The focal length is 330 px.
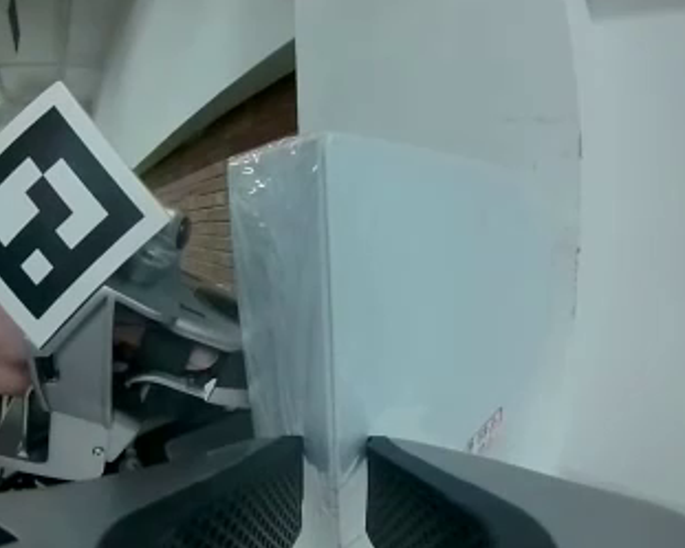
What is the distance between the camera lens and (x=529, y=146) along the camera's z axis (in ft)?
0.865

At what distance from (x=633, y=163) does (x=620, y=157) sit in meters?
0.019

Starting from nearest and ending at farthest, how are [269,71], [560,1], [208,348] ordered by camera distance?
[208,348] < [560,1] < [269,71]

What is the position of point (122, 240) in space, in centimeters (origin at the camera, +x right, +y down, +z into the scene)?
(-6.9, -1.0, 9.4)

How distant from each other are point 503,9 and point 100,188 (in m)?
0.360

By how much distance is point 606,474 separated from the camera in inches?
14.87

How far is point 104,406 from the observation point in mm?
107

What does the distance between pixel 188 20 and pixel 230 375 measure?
1.350 metres

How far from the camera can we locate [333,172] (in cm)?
9.5

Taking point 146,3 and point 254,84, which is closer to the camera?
point 254,84

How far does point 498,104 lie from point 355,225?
27.0 cm

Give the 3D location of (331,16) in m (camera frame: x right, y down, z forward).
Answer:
(-0.016, -0.377, 0.416)

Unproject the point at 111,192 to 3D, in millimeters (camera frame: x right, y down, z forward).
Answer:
(-73, -26, 92)

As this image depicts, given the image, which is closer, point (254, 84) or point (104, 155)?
point (104, 155)

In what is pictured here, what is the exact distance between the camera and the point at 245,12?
26.73 inches

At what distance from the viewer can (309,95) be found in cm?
47.8

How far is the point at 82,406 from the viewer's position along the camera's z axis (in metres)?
0.106

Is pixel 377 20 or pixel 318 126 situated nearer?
pixel 377 20

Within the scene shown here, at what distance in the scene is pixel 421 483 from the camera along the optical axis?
0.257ft

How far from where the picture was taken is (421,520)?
0.077 metres

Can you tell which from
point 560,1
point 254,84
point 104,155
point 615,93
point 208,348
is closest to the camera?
point 104,155

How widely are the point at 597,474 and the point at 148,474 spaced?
596 mm

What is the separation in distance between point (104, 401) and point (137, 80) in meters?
2.108
